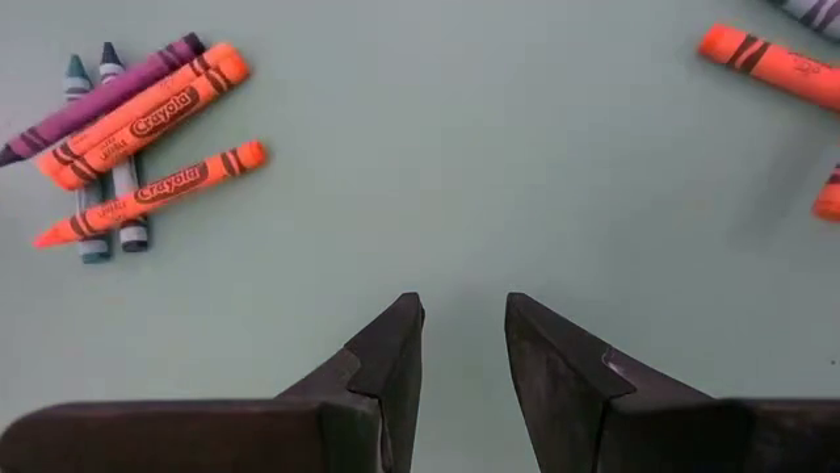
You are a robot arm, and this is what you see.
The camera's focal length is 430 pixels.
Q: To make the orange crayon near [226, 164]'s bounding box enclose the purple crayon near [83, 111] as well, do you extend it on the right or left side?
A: left
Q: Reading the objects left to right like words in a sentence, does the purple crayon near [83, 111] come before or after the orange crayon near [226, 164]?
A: before
